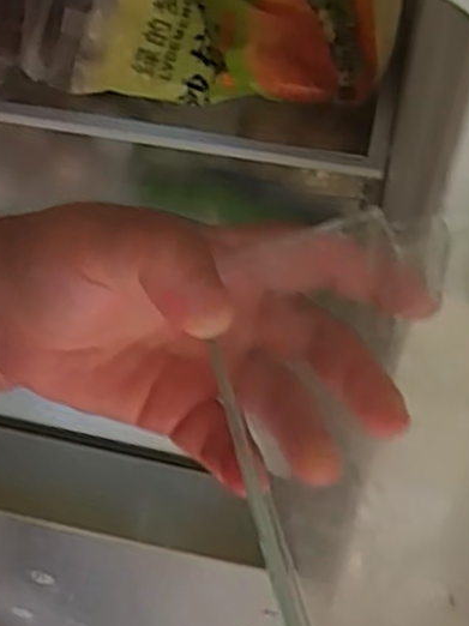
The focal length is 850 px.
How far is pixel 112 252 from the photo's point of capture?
23.7 centimetres

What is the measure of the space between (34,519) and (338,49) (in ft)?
1.281

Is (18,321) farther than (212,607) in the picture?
No

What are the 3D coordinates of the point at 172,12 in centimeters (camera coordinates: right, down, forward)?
(-4.2, -20.1, 55.1)

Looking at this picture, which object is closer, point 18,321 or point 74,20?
point 18,321

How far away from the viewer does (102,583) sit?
679 mm

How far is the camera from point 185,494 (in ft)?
2.043

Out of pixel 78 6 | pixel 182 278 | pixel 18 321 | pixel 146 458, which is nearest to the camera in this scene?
pixel 182 278

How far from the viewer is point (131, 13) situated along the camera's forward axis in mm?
551

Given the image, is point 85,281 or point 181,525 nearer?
point 85,281

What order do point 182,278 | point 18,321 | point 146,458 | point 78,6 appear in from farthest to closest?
point 146,458 > point 78,6 > point 18,321 > point 182,278

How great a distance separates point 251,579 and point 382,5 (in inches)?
15.89

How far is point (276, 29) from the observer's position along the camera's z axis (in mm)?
568

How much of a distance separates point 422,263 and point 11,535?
1.605 ft

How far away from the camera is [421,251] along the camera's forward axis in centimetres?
24.8

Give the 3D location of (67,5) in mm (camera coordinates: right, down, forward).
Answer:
(-113, -209, 556)

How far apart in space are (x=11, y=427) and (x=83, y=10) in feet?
1.044

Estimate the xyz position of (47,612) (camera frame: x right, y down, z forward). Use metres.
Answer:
(-0.164, 0.260, 0.752)

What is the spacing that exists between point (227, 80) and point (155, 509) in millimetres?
308

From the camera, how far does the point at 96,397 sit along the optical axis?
0.283m

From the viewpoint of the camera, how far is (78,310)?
250 mm

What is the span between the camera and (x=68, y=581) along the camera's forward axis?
0.692 meters
